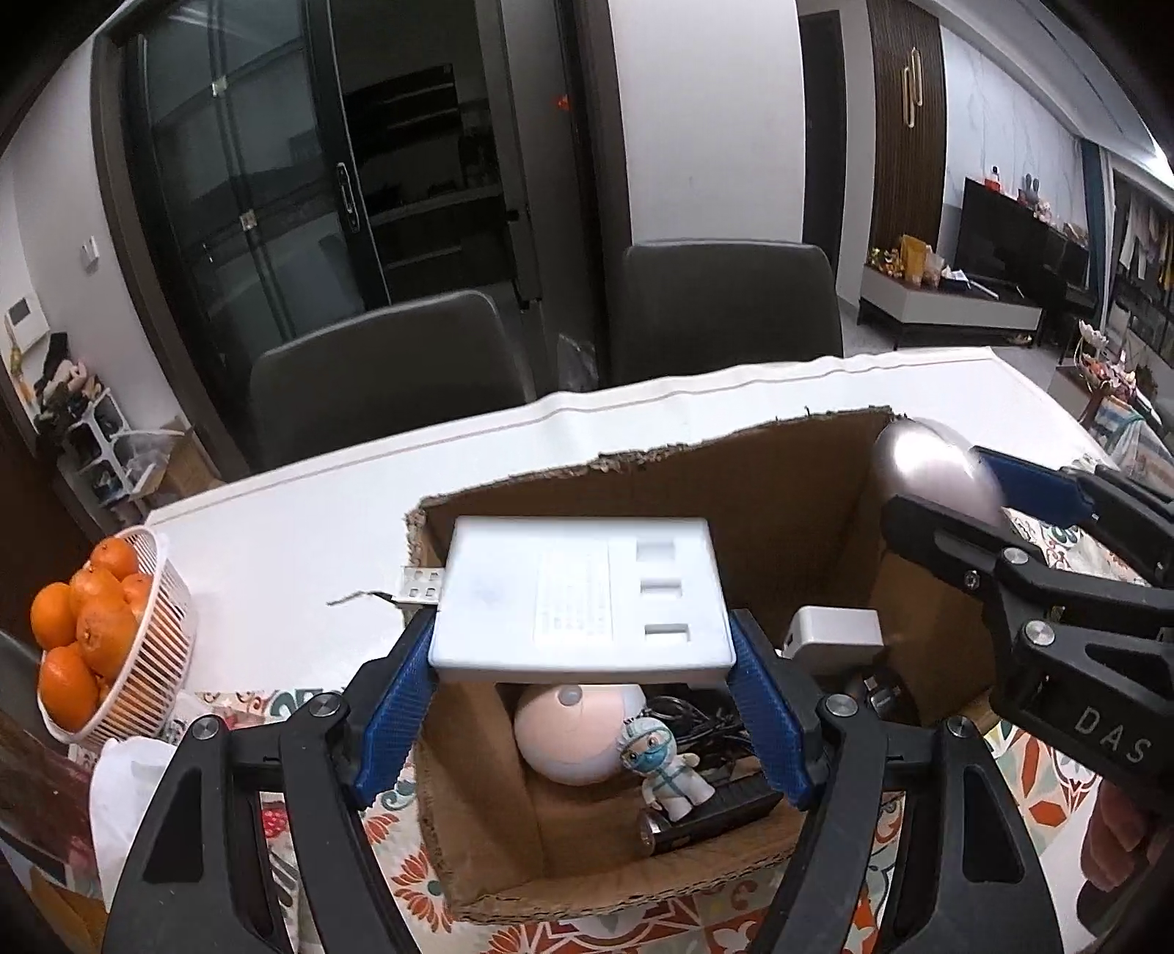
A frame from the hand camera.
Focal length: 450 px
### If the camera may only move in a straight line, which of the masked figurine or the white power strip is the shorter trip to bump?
the white power strip

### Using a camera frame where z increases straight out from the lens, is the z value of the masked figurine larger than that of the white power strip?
yes

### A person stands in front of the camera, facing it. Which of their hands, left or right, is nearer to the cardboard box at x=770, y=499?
left

